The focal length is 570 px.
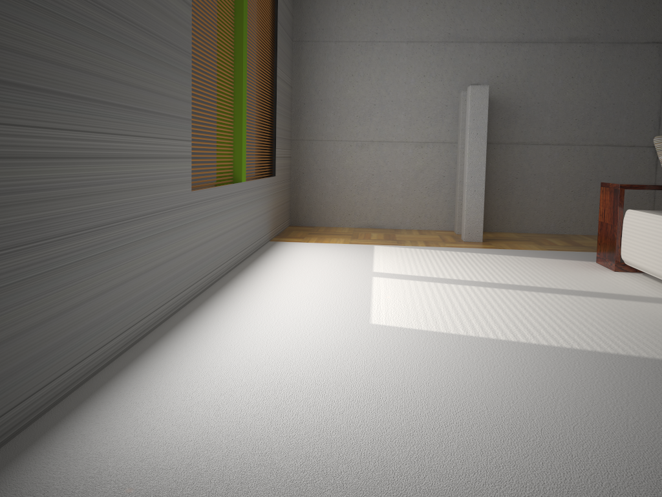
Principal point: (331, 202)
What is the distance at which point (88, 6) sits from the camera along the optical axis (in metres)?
2.15

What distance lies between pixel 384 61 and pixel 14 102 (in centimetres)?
574

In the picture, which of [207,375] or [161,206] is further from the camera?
[161,206]

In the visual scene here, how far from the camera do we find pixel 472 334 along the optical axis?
9.58ft

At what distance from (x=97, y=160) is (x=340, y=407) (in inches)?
52.1

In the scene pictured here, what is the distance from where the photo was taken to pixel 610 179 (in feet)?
22.7

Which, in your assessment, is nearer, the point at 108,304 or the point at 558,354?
the point at 108,304

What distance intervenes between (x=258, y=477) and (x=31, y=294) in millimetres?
932

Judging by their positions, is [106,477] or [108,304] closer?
[106,477]

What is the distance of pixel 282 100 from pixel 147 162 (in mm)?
3906

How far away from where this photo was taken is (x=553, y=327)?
3.08m

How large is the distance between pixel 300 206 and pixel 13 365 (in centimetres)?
556

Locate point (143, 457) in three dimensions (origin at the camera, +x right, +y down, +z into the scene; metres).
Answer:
(-0.55, 0.74, 1.67)

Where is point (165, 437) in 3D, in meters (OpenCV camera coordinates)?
(-0.52, 0.74, 1.79)

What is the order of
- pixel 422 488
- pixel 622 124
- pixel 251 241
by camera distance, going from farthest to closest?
pixel 622 124, pixel 251 241, pixel 422 488

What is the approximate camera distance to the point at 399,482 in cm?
157

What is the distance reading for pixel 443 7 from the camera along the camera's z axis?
22.8ft

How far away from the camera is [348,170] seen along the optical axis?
718 cm

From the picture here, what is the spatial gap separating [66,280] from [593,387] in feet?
6.71

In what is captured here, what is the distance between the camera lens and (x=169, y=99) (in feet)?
9.85

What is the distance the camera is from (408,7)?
6.97 metres

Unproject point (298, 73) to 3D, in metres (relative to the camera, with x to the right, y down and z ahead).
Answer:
(-0.41, -1.61, 7.14)

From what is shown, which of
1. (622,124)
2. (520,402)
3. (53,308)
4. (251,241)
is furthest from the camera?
(622,124)
